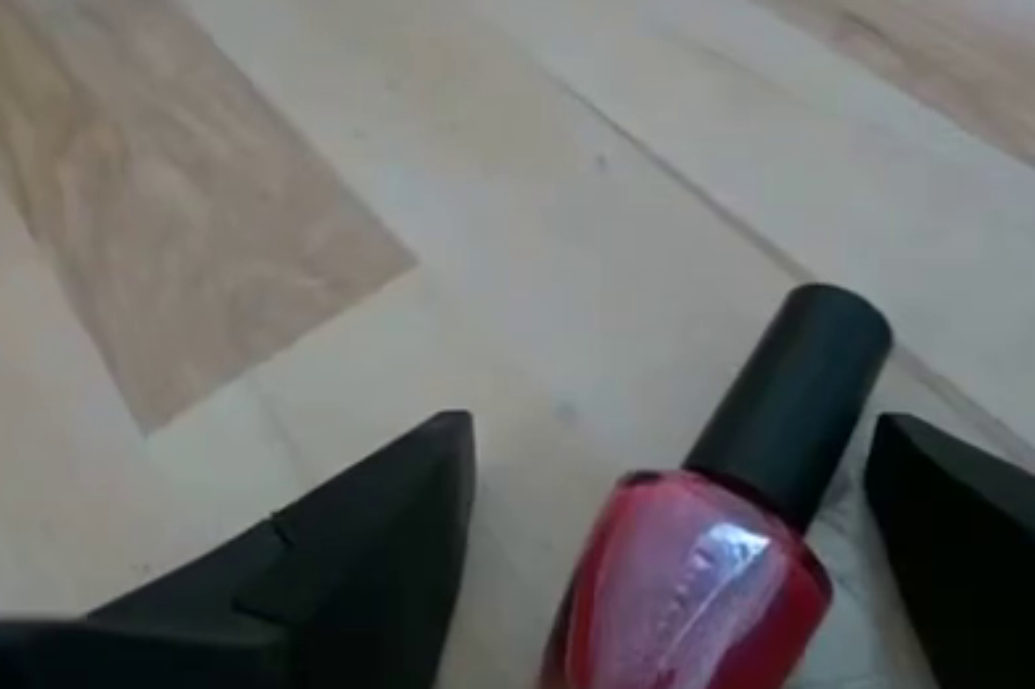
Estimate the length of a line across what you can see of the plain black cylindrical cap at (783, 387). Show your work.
Actual size ≈ 1.5 cm
Edge pixels: (745, 366), (854, 427)
Size in the image = √((854 − 745)² + (427 − 366)²) = 125 px
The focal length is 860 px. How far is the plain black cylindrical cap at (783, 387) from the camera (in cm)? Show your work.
Depth = focal length × actual size ÷ size in the image = 860 × 1.5 ÷ 125 = 10.3 cm
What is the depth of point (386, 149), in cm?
14.5
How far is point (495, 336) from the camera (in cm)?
12.2
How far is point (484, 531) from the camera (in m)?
0.11
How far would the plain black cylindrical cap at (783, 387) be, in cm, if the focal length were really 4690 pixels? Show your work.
Depth = focal length × actual size ÷ size in the image = 4690 × 1.5 ÷ 125 = 56.3 cm
